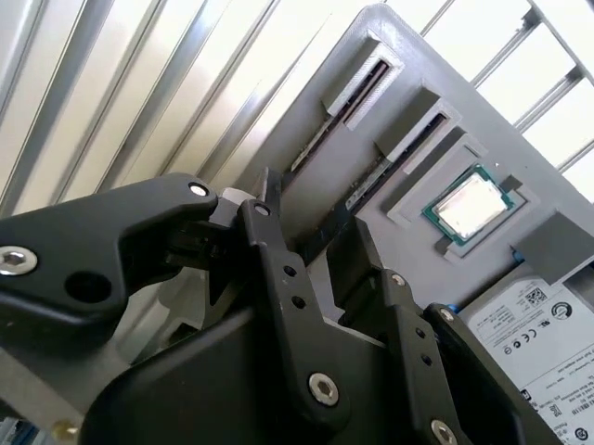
**Question:** Which one is more in the foreground, the spot at pixel (384, 272) or the spot at pixel (60, 157)?
**Answer:** spot at pixel (384, 272)

**Question:** In this picture, how far from the camera is the spot at pixel (341, 213), in cm?
**Answer:** 19.8

**Question:** From this vantage point, how far off is the spot at pixel (178, 309), in cm?
**Answer:** 24.6

**Question:** Verify: the spot at pixel (564, 29) has smaller depth from the camera than the spot at pixel (240, 343). (Y/N)
**Answer:** N.

**Question:** What's the range from the camera to the spot at pixel (338, 165), in cm?
**Answer:** 19.5

